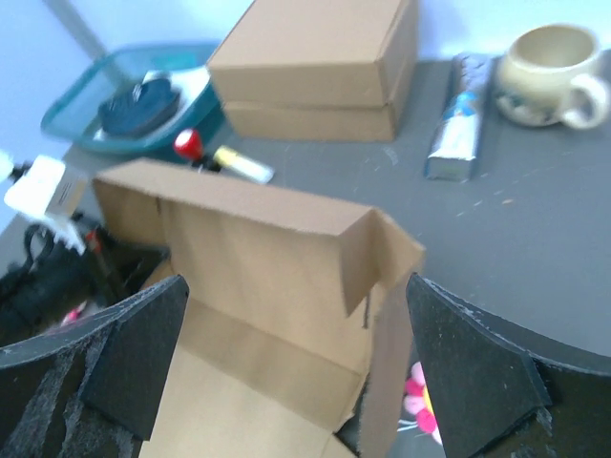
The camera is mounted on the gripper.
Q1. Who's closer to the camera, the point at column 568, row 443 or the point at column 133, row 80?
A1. the point at column 568, row 443

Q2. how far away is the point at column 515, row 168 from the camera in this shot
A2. 43.2 cm

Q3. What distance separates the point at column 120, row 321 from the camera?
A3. 9.6 cm

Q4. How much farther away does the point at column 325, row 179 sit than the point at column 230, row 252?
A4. 13.3 cm

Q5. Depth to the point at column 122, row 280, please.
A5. 37.7 cm

